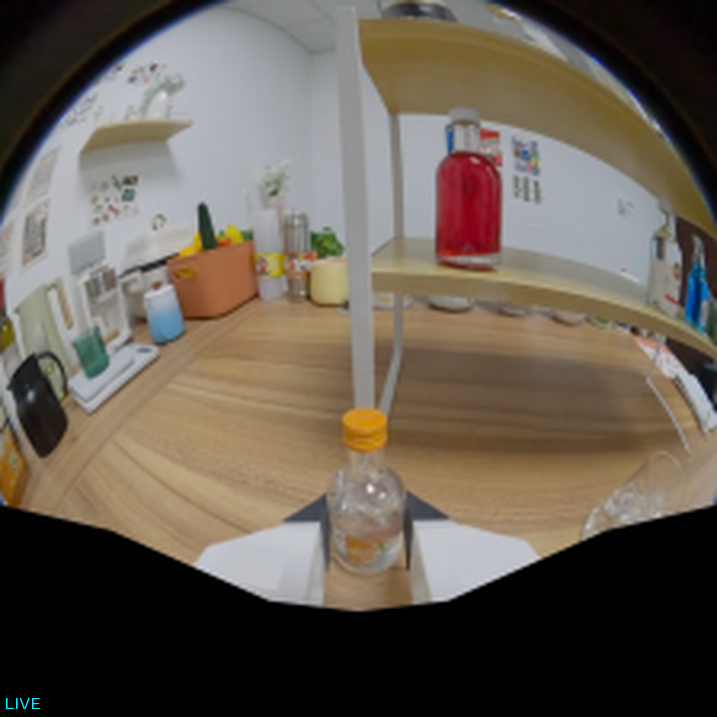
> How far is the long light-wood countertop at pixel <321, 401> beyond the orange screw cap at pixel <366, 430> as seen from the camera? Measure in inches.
8.1
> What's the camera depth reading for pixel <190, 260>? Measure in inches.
18.8
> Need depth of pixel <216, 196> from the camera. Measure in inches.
34.6
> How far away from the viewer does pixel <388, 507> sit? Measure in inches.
4.0
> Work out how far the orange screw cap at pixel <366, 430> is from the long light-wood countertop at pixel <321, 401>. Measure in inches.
8.3
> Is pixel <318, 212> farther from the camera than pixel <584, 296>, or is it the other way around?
pixel <318, 212>
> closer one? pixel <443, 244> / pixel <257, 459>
pixel <443, 244>
